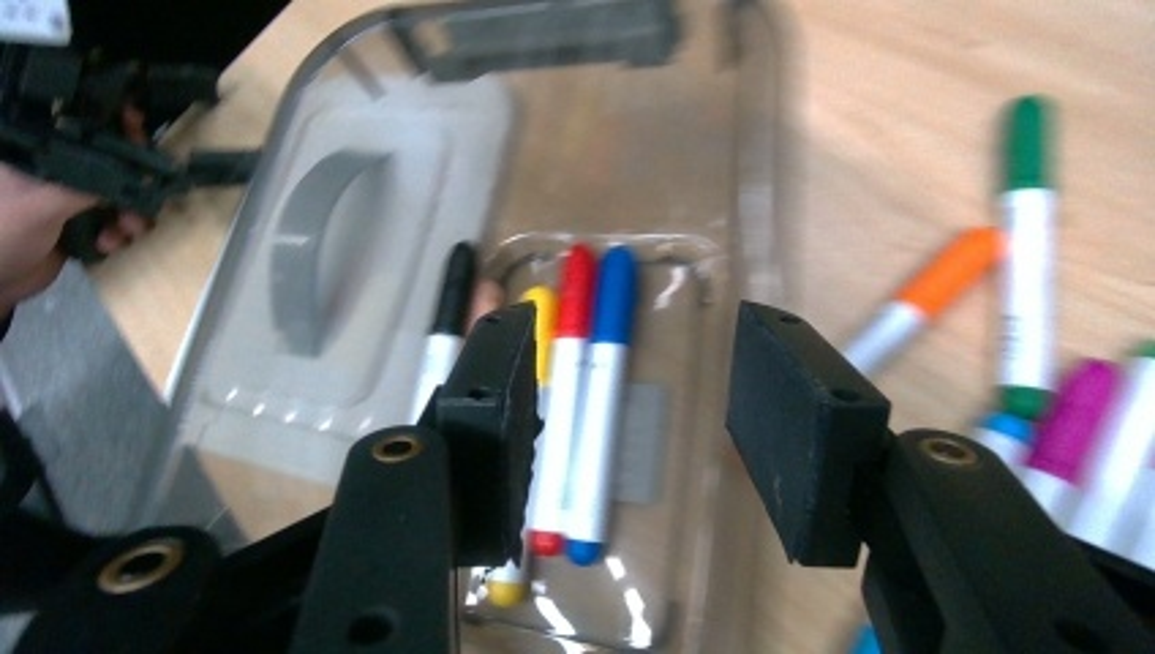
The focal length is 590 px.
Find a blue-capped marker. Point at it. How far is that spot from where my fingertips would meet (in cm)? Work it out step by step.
Where the fingertips would meet: at (623, 361), depth ≈ 11.2 cm
Blue-capped marker: at (614, 298), depth ≈ 26.2 cm
Forward = object depth − fingertip depth = 26.2 − 11.2 = 15.0 cm
Right of the fingertips ≈ 0.8 cm
Down from the fingertips ≈ -1.9 cm
Total distance = √(forward² + right² + down²) = √(15.0² + 0.8² + (-1.9)²) = 15.1 cm
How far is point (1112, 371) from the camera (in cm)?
20.4
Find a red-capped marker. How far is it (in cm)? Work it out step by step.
Location: (578, 273)
Edge pixels: (541, 555), (582, 247)
Apparent size = √((582 − 541)² + (555 − 247)²) = 311 px
Actual size ≈ 13.6 cm
Distance from the camera = focal length × actual size ÷ apparent size = 590 × 13.6 ÷ 311 = 25.8 cm
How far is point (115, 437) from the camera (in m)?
1.24
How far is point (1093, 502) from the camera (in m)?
0.19
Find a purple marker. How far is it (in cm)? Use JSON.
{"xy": [1071, 421], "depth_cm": 20.1}
